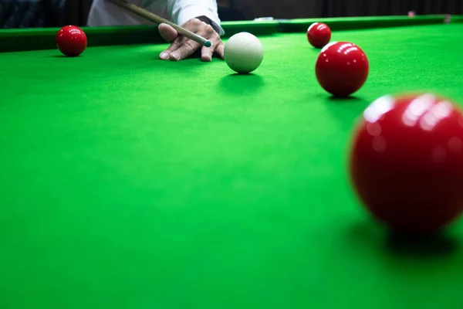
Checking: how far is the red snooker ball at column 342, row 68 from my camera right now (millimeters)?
837 mm.
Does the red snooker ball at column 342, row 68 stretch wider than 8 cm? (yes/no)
No.
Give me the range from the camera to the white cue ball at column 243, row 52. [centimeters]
98.5 cm.
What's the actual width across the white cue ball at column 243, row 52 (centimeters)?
4.9 cm.
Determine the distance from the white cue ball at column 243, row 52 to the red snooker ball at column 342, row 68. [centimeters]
18.1 cm.
